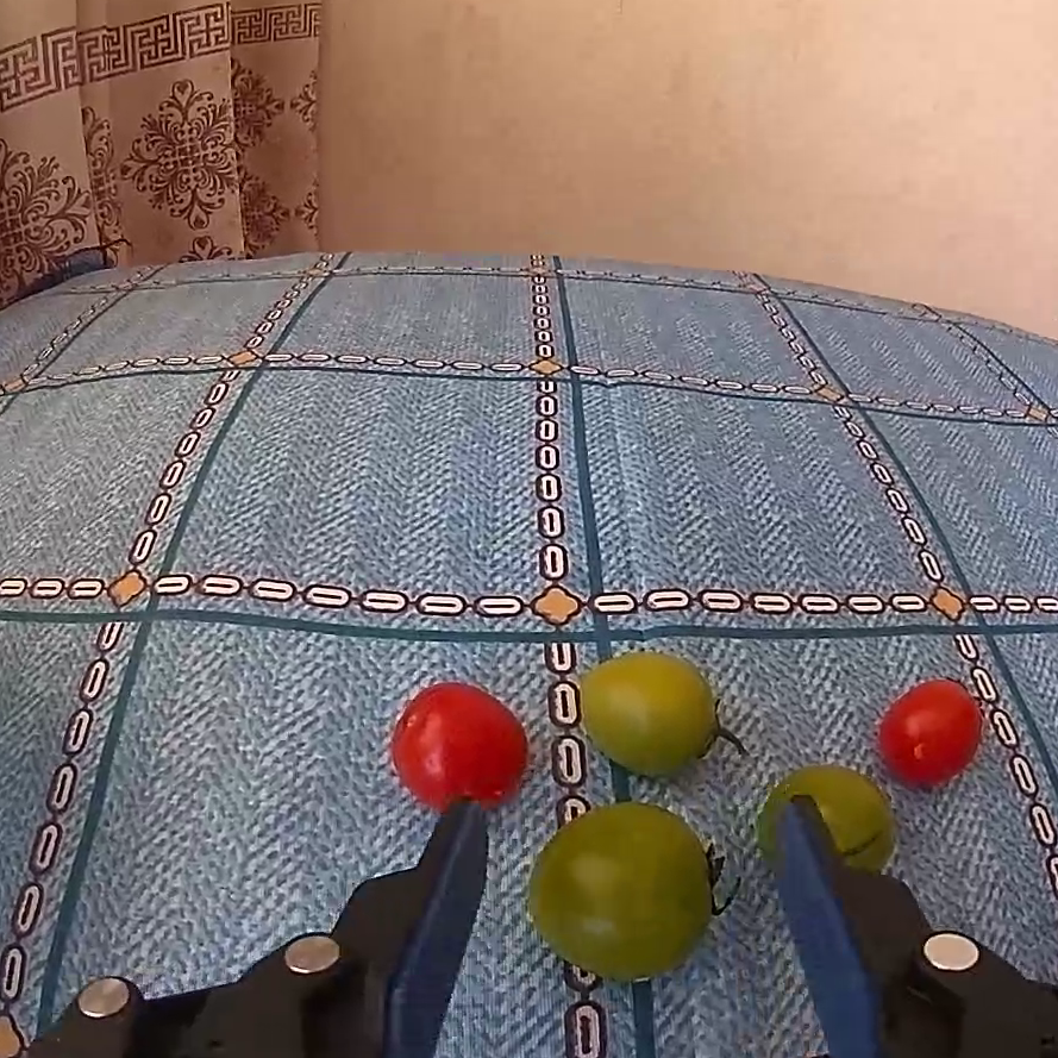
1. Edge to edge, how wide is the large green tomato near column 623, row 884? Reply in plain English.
About 3.3 cm across.
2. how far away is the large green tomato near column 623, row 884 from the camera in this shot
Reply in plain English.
12.3 cm, roughly.
